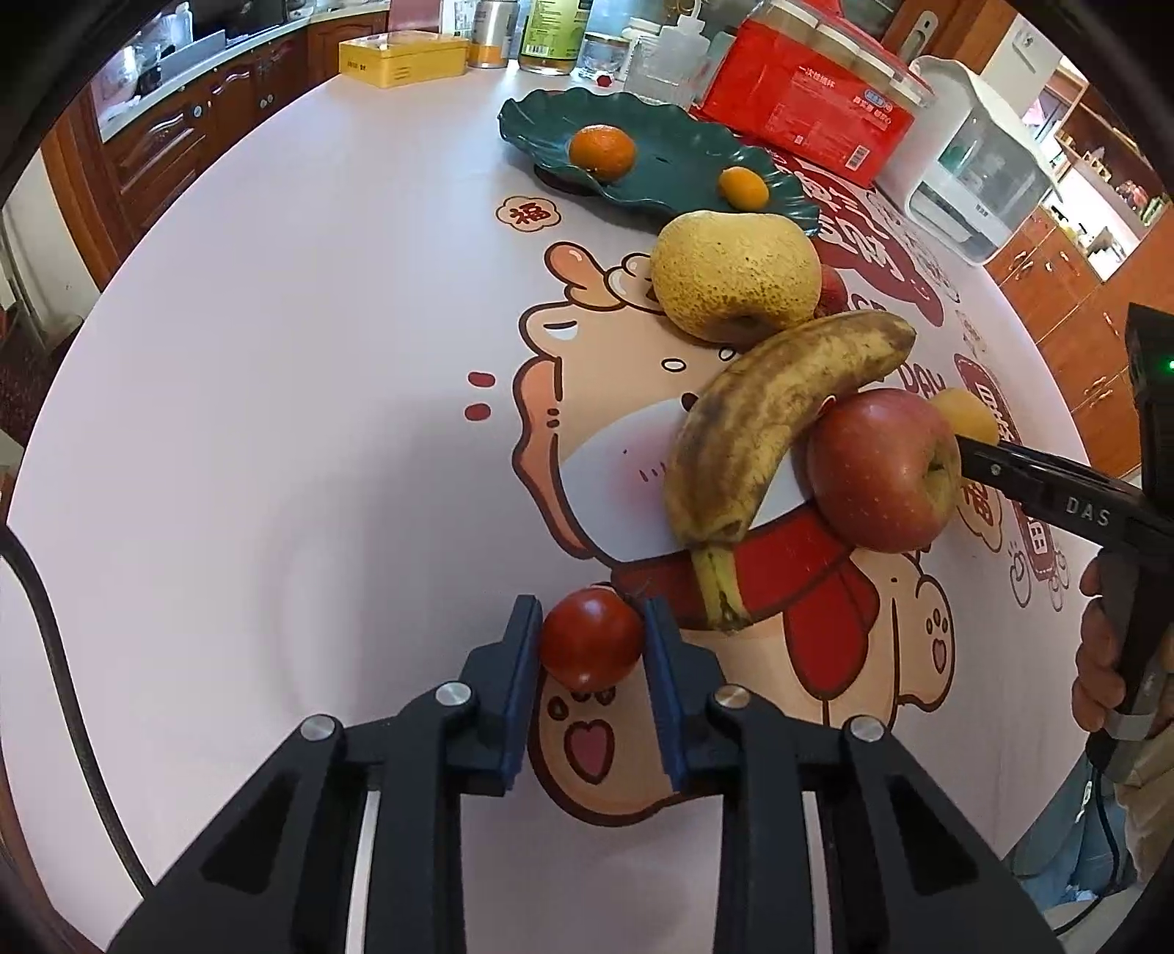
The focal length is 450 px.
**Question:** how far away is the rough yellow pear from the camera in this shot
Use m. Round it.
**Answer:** Approximately 0.14 m

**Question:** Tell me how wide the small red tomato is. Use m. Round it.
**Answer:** Approximately 0.03 m

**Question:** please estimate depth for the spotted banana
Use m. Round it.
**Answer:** Approximately 0.14 m

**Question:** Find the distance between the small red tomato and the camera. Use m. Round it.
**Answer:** Approximately 0.10 m

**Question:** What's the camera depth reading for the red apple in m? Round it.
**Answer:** Approximately 0.13 m

